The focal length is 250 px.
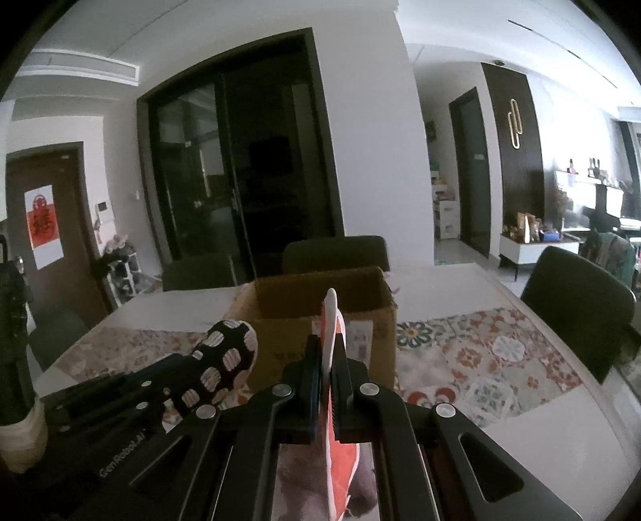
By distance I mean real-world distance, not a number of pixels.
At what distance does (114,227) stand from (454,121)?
14.363 feet

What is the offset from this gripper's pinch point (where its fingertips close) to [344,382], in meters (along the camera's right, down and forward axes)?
(0.006, 0.002, -0.046)

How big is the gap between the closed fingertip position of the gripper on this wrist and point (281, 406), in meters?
0.060

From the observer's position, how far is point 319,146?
1.524 metres

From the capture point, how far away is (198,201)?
5.625ft

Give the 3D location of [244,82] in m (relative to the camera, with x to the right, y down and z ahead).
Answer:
(-0.590, -1.439, 1.347)

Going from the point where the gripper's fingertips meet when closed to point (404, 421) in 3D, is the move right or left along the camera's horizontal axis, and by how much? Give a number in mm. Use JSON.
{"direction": "right", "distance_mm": 22}

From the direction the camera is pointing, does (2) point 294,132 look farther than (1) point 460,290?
Yes

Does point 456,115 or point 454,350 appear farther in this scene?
point 456,115

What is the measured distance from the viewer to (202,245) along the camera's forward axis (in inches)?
72.94

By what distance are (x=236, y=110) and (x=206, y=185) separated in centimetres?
62.6

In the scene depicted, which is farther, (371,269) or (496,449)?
(371,269)

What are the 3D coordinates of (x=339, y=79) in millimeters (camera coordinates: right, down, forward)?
(95, -1238, 1189)

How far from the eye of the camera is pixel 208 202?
1709 mm

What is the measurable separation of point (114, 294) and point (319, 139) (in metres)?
2.254

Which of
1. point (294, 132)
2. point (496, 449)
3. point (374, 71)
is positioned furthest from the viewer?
point (294, 132)

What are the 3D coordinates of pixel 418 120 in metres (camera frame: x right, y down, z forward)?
(0.590, -0.981, 1.252)

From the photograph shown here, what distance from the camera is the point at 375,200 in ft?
4.866

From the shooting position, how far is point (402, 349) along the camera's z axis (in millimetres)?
433

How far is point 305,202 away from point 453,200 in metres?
2.655

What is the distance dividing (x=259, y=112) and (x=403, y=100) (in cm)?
99.6

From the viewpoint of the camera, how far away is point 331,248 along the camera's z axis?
0.834 meters

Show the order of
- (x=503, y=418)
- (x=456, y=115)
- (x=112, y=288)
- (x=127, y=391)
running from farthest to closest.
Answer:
(x=456, y=115)
(x=112, y=288)
(x=503, y=418)
(x=127, y=391)

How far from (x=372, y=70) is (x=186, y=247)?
1966 millimetres

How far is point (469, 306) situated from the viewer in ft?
1.686

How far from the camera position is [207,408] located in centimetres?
6.6

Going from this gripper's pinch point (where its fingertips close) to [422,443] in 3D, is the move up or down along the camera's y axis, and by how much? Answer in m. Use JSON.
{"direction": "down", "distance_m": 0.018}
